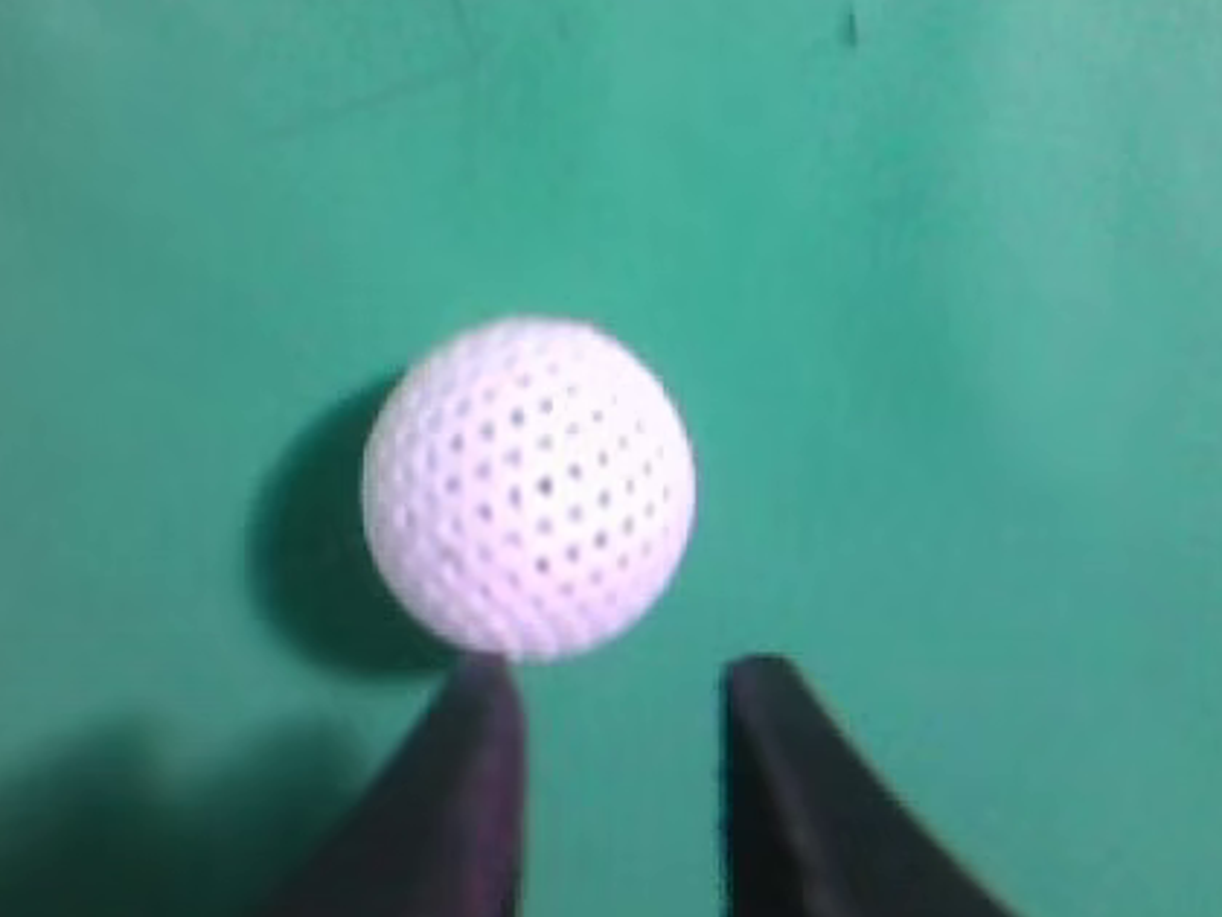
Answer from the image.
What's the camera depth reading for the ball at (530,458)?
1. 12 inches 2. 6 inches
2.
